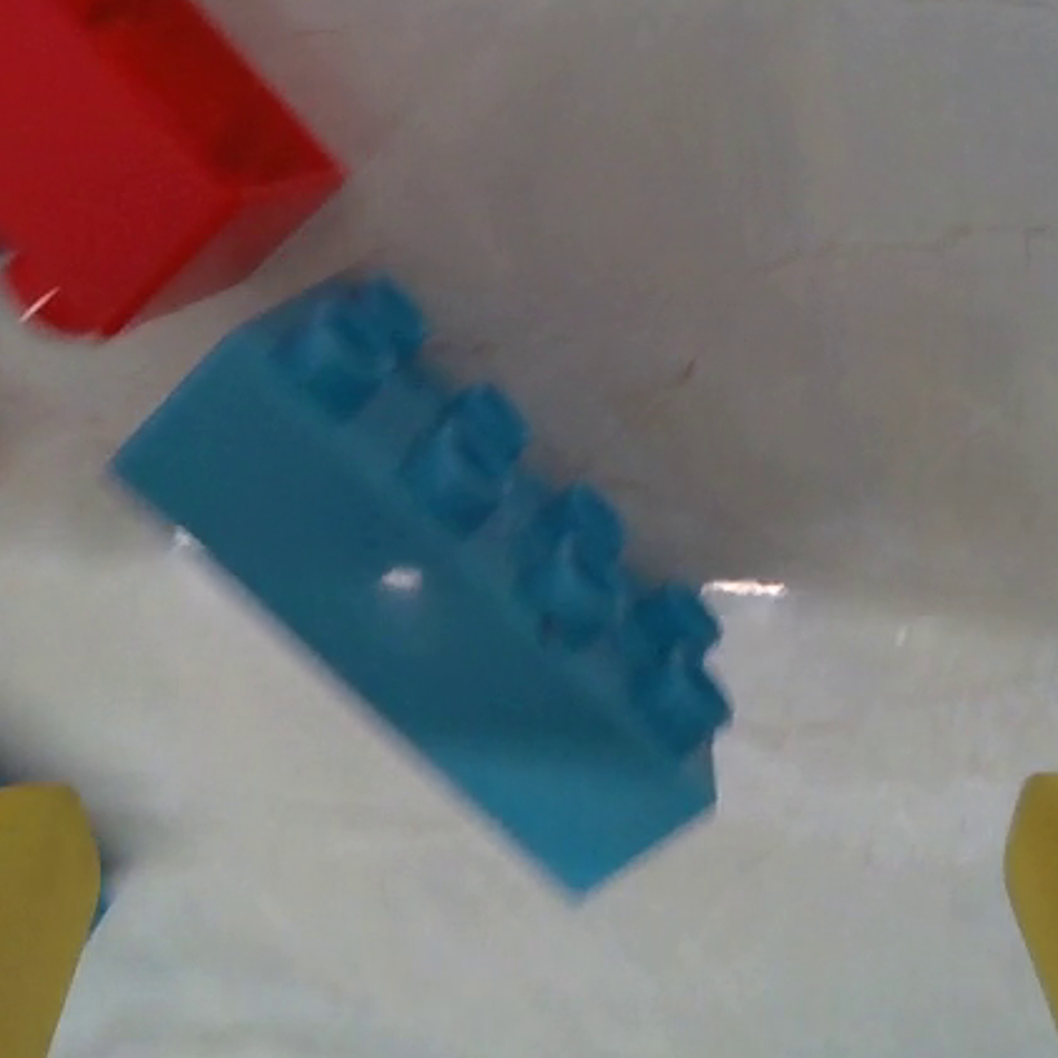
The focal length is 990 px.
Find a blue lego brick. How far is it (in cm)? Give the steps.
Location: (443, 581)
Edge pixels: (219, 345), (692, 818)
Size in the image = √((692 − 219)² + (818 − 345)²) = 669 px
Real size ≈ 6.2 cm
Distance = focal length × real size ÷ size in the image = 990 × 6.2 ÷ 669 = 9.2 cm
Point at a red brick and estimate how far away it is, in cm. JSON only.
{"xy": [41, 79], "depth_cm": 8.0}
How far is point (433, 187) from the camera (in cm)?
10.8
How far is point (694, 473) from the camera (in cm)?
11.6
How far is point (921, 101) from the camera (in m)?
0.100
